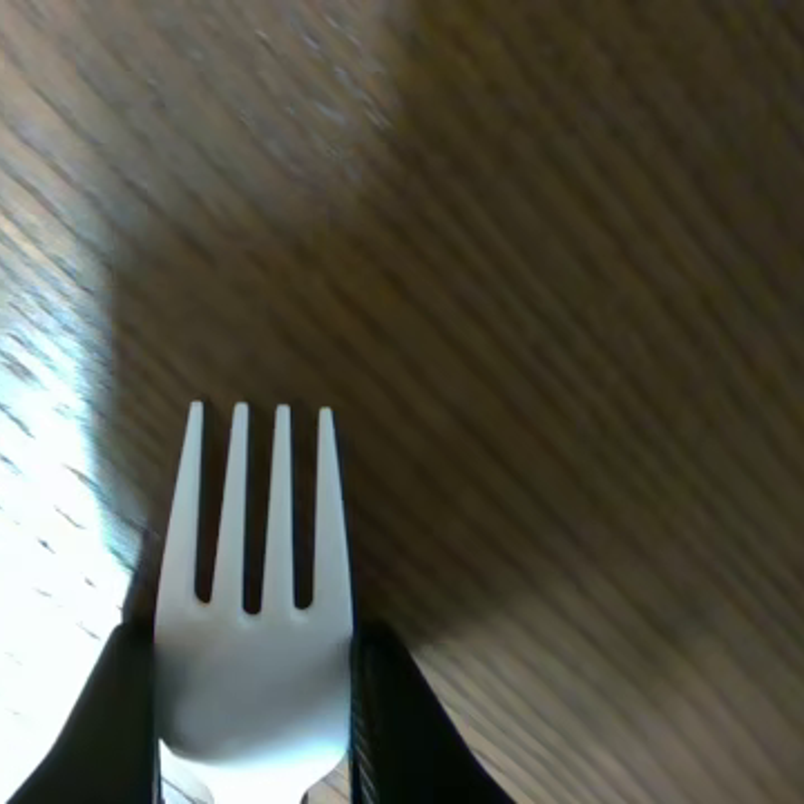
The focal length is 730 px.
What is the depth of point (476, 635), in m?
0.100
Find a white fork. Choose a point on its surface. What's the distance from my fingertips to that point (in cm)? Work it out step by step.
Where the fingertips would meet: pixel (289, 660), depth ≈ 9.5 cm
White fork: pixel (253, 668), depth ≈ 8.7 cm
Ahead = object depth - fingertip depth = 8.7 - 9.5 = -0.8 cm
Right of the fingertips ≈ -0.4 cm
Down from the fingertips ≈ -0.2 cm
Distance = sqrt(ahead^2 + right^2 + down^2) = sqrt((-0.8)^2 + (-0.4)^2 + (-0.2)^2) = 0.9 cm
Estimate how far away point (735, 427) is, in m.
0.091
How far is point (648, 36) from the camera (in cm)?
7.7
